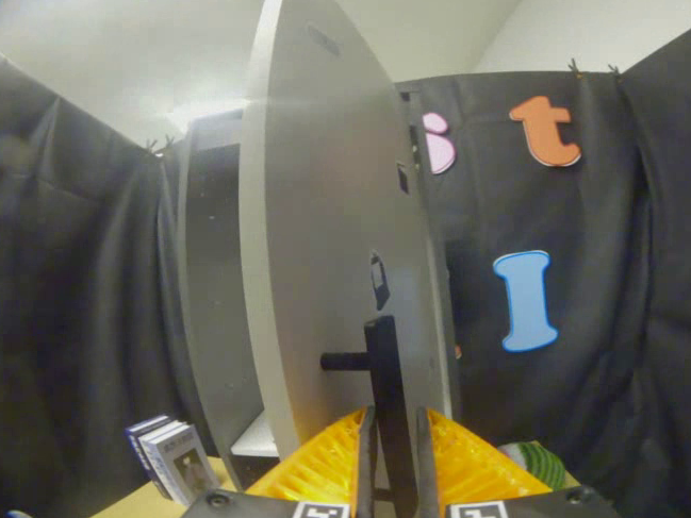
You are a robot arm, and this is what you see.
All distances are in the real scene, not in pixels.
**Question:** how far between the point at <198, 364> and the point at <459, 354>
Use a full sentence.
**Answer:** The point at <198, 364> and the point at <459, 354> are 727 mm apart.

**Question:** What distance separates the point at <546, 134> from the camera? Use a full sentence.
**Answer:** The point at <546, 134> lies at roughly 869 mm from the camera.

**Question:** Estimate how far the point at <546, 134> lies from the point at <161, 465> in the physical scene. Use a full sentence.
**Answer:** Between the point at <161, 465> and the point at <546, 134>, the distance is 1464 mm.

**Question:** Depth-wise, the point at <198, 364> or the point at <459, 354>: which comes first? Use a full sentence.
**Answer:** Measured from the camera, the closer of the point at <198, 364> and the point at <459, 354> is the point at <198, 364>.

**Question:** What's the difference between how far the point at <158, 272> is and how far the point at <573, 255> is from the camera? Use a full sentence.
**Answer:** Relative to the camera, the point at <158, 272> is deeper than the point at <573, 255> by 310 mm.

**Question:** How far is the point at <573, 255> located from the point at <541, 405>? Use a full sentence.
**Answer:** The point at <573, 255> and the point at <541, 405> are 534 mm apart.

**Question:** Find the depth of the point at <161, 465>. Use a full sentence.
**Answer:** The distance from the camera to the point at <161, 465> comes out to 588 mm.

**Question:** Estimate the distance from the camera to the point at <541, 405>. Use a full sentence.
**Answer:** The distance from the camera to the point at <541, 405> is 844 mm.

